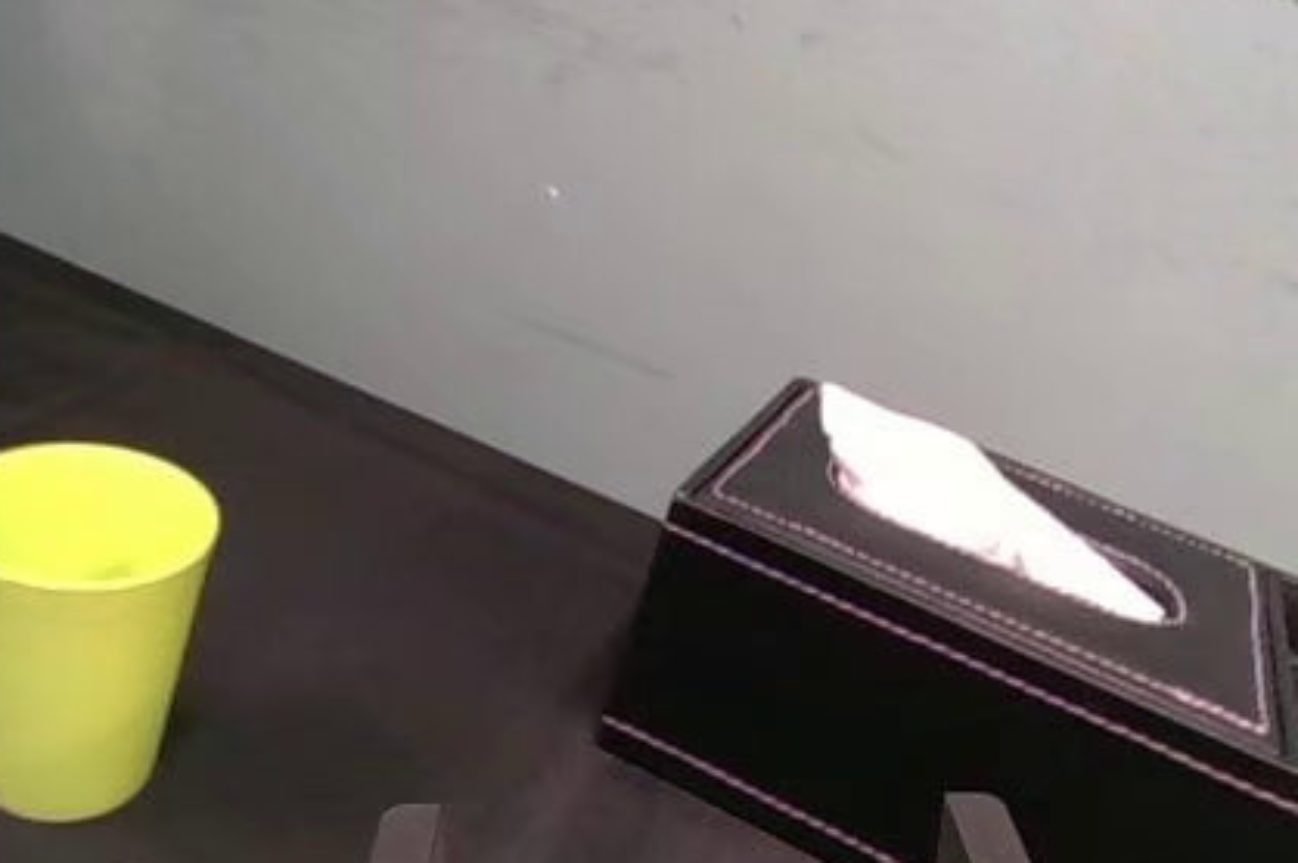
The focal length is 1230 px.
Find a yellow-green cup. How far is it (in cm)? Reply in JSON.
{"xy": [76, 541], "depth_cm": 32.4}
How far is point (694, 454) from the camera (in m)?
0.793
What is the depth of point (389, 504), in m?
0.485
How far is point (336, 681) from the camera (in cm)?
38.7
